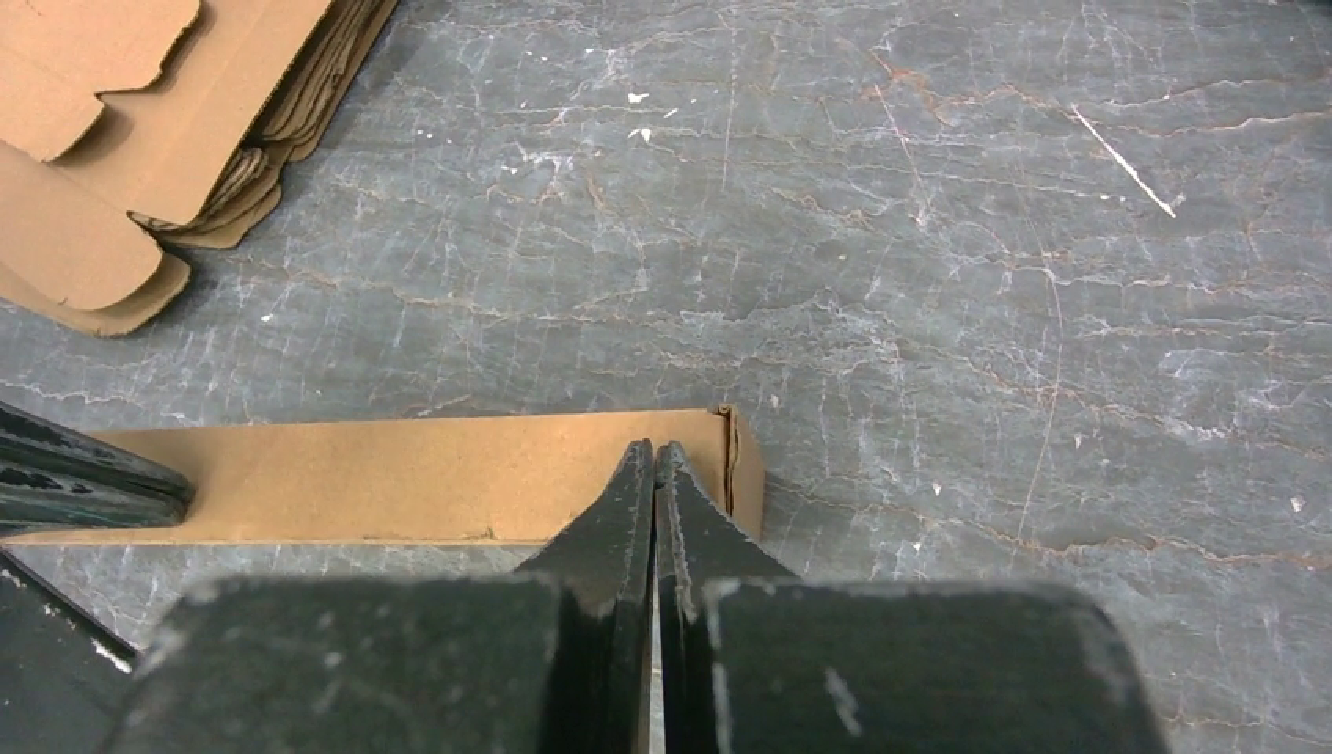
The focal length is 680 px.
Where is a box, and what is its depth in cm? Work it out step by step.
Pixel: (395, 472)
Opposite edges: (380, 421), (383, 543)
Apparent span = sqrt((383 - 380)^2 + (543 - 421)^2) = 122 px
True span: about 3.1 cm
Depth = focal length * true span / apparent span = 680 * 3.1 / 122 = 17.3 cm
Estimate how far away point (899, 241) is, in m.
0.304
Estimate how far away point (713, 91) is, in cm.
35.0
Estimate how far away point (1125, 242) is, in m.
0.285
